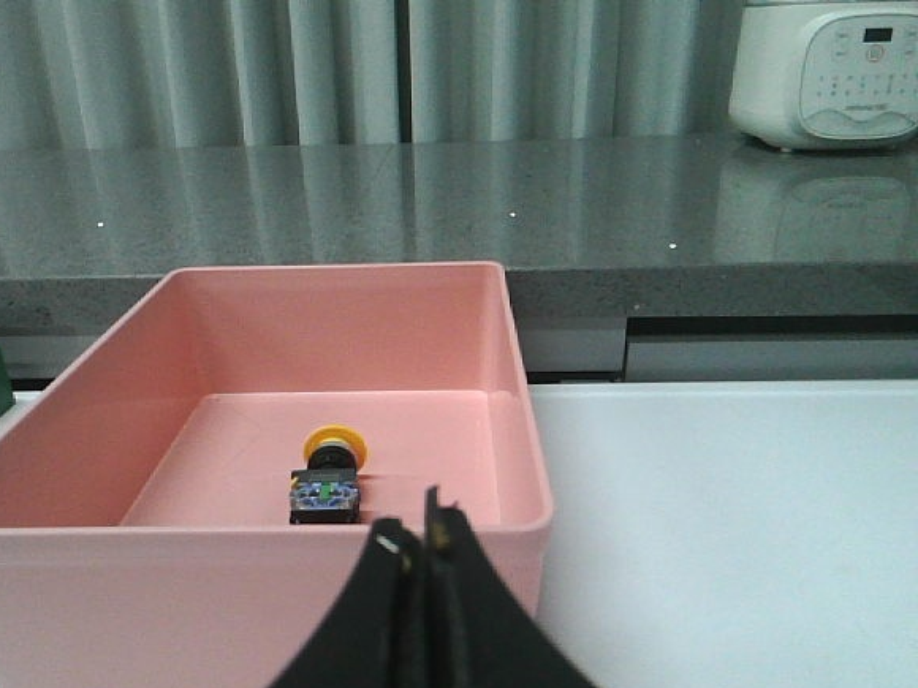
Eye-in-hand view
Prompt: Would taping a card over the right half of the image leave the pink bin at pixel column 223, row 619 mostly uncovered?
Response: Yes.

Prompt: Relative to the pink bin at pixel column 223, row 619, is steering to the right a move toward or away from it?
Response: Away from.

